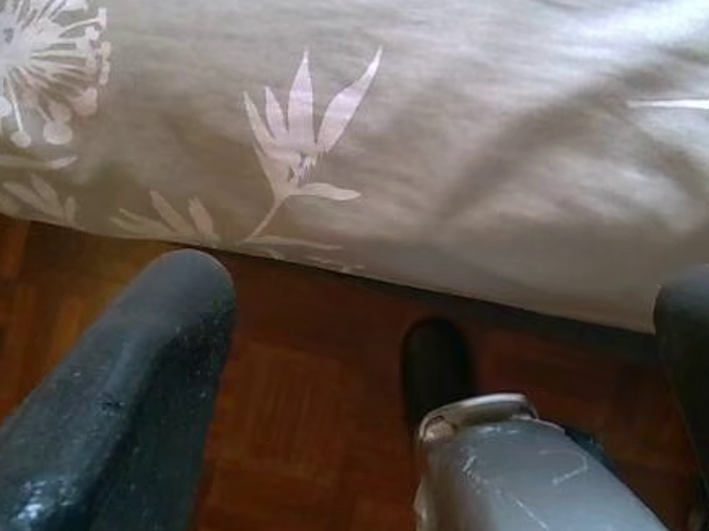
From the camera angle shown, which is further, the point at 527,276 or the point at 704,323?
the point at 527,276

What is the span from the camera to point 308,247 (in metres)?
0.294

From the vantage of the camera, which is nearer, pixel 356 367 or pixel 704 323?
pixel 704 323

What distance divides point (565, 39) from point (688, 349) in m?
0.177

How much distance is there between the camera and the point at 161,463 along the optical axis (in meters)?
0.073

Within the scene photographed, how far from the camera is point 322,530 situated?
0.697 meters

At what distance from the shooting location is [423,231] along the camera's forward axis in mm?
268

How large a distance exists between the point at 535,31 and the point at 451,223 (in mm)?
79

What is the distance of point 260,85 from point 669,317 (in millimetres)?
198

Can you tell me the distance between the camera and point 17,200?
323 mm

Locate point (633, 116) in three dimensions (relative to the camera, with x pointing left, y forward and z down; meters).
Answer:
(-0.102, 0.235, -0.055)

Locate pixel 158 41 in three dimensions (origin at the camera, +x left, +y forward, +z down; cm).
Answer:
(7.7, 26.3, -8.8)

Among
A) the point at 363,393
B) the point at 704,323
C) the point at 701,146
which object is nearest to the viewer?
the point at 704,323

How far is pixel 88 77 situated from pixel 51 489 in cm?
25.0

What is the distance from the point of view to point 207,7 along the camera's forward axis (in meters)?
0.257

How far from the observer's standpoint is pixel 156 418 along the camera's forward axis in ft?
0.233

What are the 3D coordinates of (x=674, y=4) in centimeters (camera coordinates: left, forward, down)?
(-11.6, 23.1, -9.6)

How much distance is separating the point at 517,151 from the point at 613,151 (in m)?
0.035

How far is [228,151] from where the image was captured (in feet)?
0.892

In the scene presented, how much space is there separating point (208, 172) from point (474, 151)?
0.365 feet

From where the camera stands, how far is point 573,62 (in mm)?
237

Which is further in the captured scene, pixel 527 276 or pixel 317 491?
pixel 317 491

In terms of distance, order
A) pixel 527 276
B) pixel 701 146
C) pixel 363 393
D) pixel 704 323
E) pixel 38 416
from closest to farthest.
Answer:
pixel 38 416 < pixel 704 323 < pixel 701 146 < pixel 527 276 < pixel 363 393
